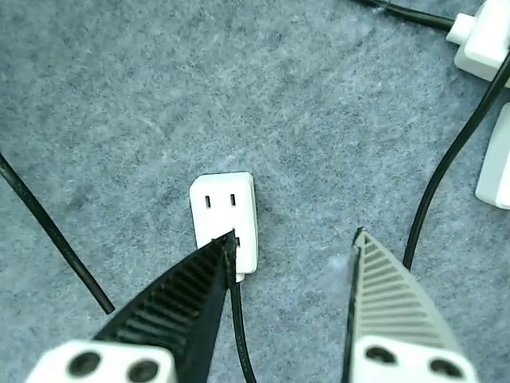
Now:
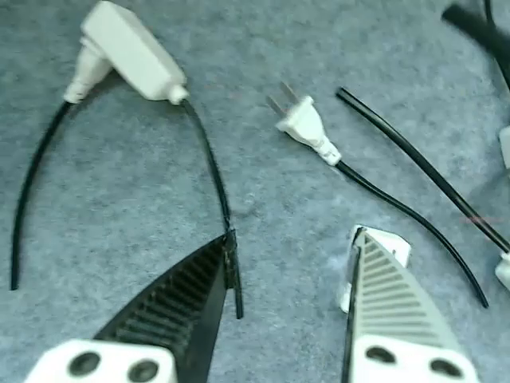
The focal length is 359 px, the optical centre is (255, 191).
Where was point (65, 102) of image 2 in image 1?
out of view
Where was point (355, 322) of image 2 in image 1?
on the gripper
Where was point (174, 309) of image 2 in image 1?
on the gripper
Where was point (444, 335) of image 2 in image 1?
on the gripper
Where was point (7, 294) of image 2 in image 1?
out of view
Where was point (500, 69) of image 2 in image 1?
out of view
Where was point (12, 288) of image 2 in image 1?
out of view
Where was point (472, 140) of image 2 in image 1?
[294, 35]
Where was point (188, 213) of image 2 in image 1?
[22, 220]
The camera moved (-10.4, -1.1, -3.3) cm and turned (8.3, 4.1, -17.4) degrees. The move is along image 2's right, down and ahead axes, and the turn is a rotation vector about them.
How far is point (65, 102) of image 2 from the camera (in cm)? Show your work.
In image 1: out of view, so can't triangulate
Depth ≈ 20.7 cm
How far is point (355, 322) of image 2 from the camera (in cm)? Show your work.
In image 1: it moves with the camera, so can't triangulate
Depth ≈ 8.7 cm
